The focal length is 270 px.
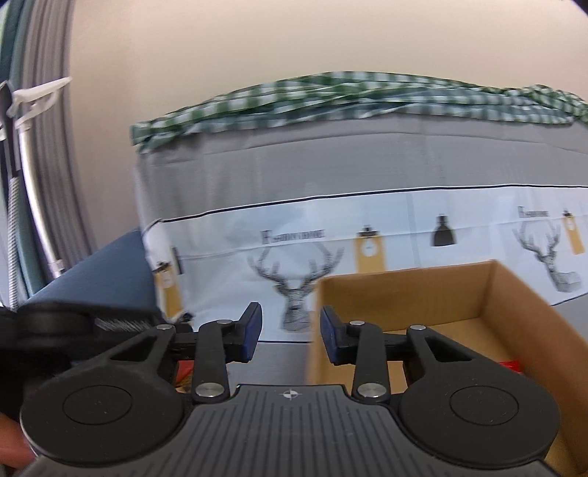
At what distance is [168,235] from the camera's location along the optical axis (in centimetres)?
58.3

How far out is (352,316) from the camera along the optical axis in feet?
1.271

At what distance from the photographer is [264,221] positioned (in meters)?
0.577

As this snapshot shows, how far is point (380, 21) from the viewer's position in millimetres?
582

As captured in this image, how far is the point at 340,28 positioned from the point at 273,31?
0.645 ft

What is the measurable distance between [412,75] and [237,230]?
2.147 ft

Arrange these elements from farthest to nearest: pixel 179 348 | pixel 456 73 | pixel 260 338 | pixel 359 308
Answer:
1. pixel 456 73
2. pixel 260 338
3. pixel 359 308
4. pixel 179 348

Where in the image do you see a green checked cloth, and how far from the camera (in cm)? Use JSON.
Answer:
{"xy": [331, 99], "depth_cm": 51.7}

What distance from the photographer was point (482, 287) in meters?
0.351

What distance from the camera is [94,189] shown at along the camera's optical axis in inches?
30.79

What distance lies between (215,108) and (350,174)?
1.054 ft

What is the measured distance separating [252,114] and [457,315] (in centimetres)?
54.6

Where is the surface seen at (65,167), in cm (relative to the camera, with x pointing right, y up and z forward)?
(-78.3, 27.5, 68.0)

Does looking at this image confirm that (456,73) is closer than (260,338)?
No

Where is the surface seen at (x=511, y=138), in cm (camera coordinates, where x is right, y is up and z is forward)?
(58.4, 28.7, 51.2)

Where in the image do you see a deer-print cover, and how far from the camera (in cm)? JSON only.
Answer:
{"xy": [368, 239], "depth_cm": 55.5}

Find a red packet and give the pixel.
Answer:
(511, 365)

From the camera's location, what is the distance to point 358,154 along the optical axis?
54.8cm

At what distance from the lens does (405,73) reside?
2.077ft

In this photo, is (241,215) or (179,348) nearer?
(179,348)
